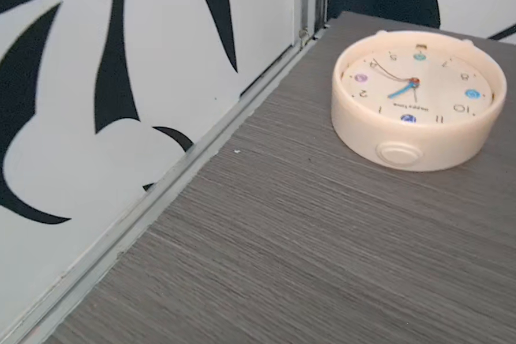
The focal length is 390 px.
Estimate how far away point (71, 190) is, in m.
0.29
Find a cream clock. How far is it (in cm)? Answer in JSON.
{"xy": [420, 90], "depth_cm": 29.6}
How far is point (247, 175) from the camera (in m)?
0.29
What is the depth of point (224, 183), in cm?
29.0
